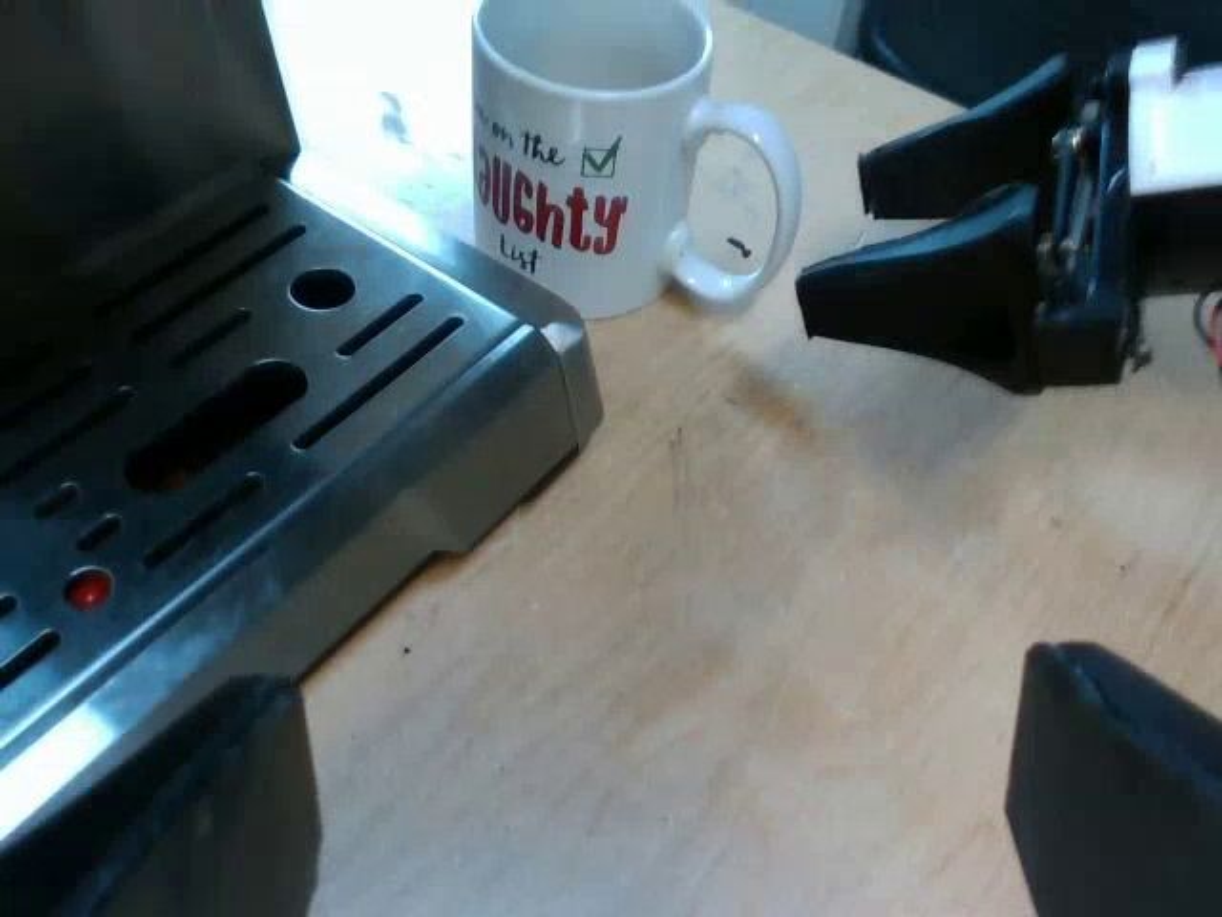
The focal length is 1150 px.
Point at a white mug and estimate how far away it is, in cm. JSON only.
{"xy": [596, 113], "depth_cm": 36.2}
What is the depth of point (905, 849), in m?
0.313
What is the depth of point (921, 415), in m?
0.419
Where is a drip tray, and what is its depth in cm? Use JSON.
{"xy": [291, 411], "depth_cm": 31.3}
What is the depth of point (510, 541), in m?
0.364
